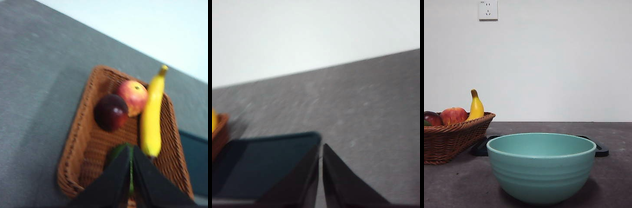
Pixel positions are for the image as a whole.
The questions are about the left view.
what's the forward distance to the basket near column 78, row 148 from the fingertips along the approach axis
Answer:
137 mm
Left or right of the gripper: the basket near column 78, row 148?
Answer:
left
